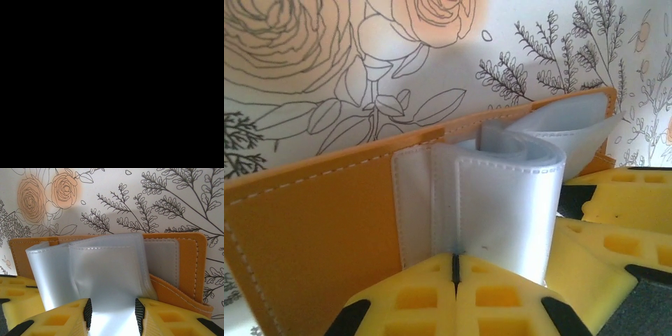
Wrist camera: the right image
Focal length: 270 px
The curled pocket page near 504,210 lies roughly 0.034 m from the fingertips.
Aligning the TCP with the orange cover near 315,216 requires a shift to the left.
